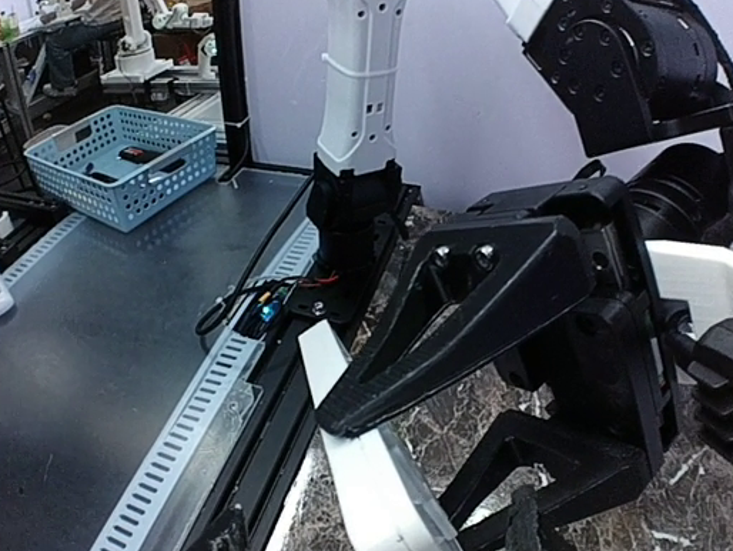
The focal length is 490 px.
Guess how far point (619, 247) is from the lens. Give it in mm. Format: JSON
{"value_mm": 128}

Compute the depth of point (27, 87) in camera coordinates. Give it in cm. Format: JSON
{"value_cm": 255.5}

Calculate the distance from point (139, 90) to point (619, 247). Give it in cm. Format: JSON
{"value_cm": 124.7}

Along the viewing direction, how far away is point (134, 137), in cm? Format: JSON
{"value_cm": 79.5}

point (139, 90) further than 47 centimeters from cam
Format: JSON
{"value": true}

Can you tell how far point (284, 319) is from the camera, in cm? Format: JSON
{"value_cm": 50.3}

